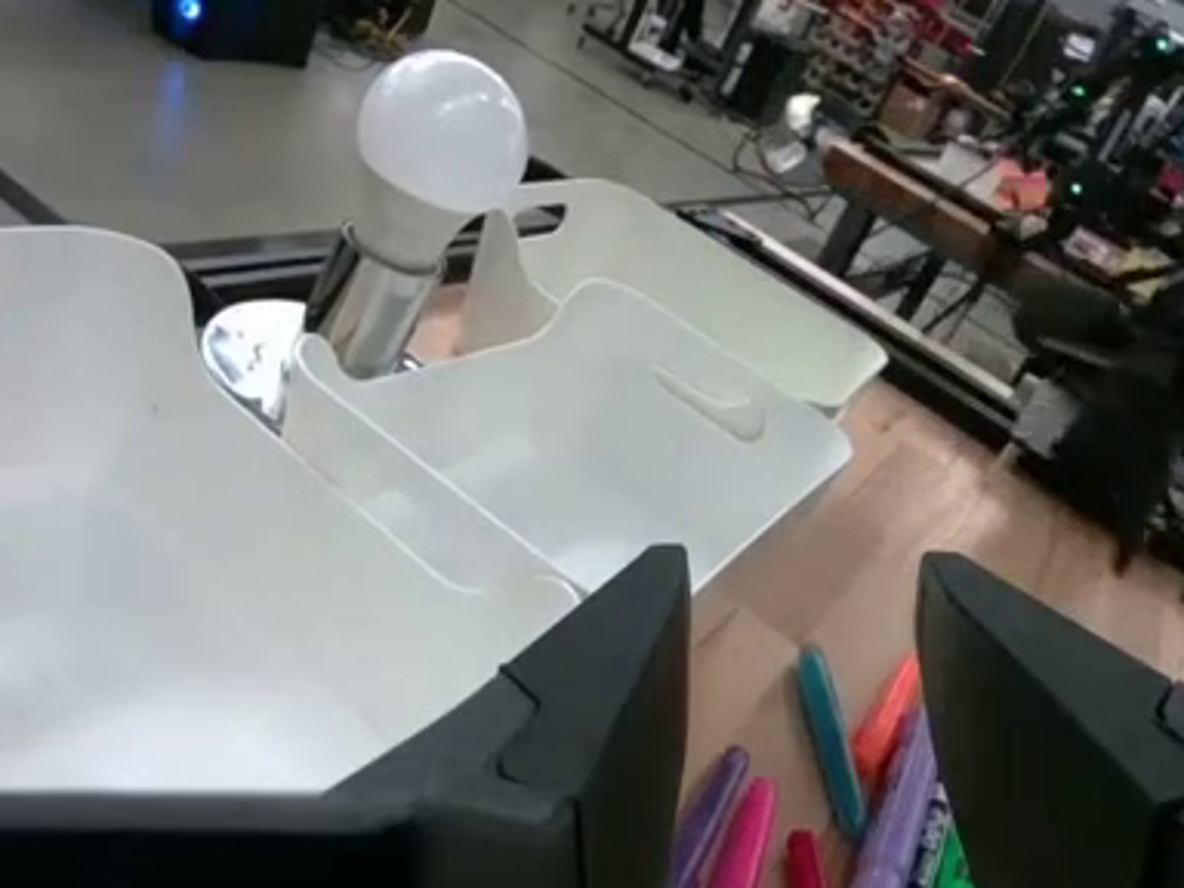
Sweeping a vertical line from the image's left edge toward its right, would it reach the purple marker @ column 886, row 861 before the white bulb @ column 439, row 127?
=> No.
If this photo were cropped to just its left half, would most of the purple marker @ column 886, row 861 survive the crop?
=> No.
In a mirrored copy of this image, which would be further right, the teal marker @ column 818, row 682 or the white bulb?
=> The white bulb.
Which way should the teal marker @ column 818, row 682 slide to get closer to the centre of the photo, right or left?
=> Left.
